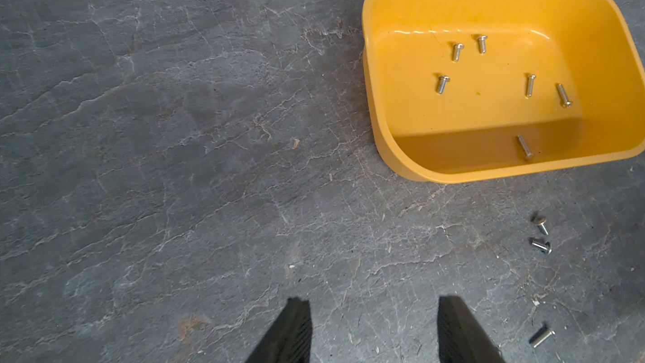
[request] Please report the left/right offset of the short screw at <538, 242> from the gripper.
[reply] right: 15.1 cm
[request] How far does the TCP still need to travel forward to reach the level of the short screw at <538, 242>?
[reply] 14.1 cm
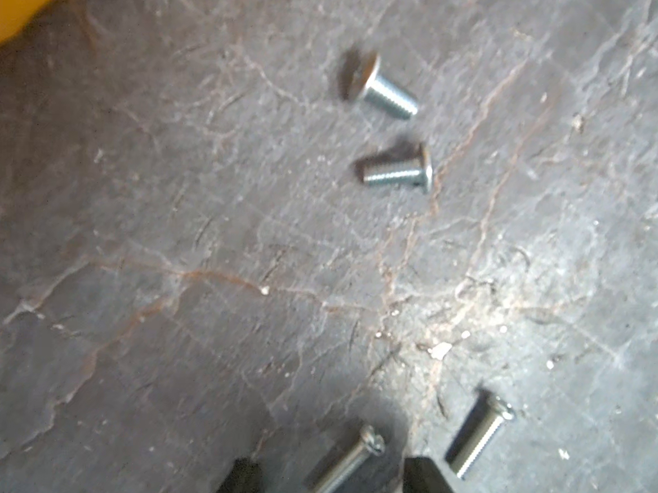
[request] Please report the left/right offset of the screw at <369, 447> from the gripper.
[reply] right: 1.1 cm
